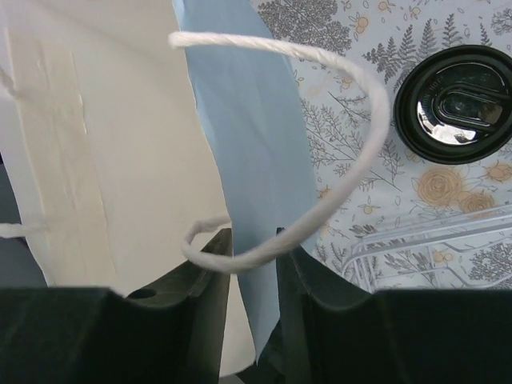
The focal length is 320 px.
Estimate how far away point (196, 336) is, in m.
0.064
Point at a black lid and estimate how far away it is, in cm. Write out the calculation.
Position in the image: (452, 112)
Opposite edges: (452, 47), (452, 164)
Apparent size = 164 − 47 = 117 px
Physical size ≈ 8.8 cm
Distance from the camera = focal length × physical size / apparent size = 320 × 8.8 / 117 = 24.1 cm
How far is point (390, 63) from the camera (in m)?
0.336
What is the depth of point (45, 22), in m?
0.189
